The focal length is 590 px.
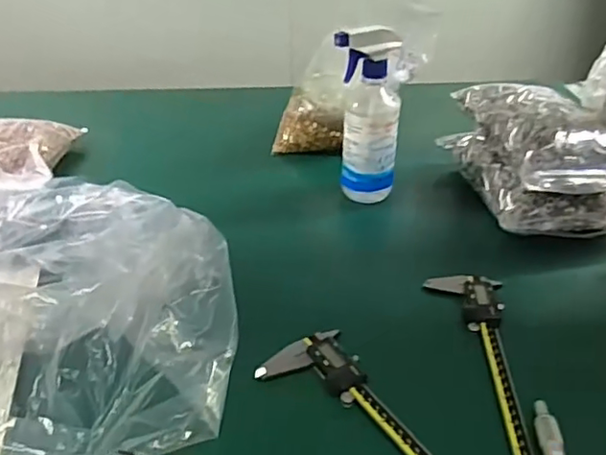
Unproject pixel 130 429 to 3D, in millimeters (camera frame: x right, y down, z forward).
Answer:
(-129, 151, 443)

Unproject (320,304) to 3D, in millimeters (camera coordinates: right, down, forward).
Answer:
(23, 101, 769)

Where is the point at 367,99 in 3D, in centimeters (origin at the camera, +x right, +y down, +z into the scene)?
(8.1, -16.0, 73.4)

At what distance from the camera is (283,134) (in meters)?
0.911

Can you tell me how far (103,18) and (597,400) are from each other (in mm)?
2342

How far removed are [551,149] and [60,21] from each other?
7.251ft

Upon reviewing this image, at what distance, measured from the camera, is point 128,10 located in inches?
95.89

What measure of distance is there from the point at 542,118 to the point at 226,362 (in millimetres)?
466

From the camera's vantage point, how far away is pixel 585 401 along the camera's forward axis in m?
0.612

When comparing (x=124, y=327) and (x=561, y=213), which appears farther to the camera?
(x=561, y=213)

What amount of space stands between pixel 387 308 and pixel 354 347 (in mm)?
64

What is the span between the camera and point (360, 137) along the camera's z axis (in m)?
0.740

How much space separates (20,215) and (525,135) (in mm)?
609

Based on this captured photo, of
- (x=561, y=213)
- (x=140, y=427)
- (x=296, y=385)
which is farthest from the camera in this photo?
(x=561, y=213)

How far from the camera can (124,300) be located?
22.71 inches

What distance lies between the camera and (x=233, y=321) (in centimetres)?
53.1

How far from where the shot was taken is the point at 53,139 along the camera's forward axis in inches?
33.99

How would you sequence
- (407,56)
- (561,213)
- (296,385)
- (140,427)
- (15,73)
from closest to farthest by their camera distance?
(140,427) < (296,385) < (561,213) < (407,56) < (15,73)

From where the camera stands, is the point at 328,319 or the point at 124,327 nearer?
the point at 124,327

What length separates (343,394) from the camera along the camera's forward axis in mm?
510

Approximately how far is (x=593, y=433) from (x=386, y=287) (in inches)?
10.96

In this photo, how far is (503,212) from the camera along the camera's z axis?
0.712m

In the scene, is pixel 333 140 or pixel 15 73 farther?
pixel 15 73
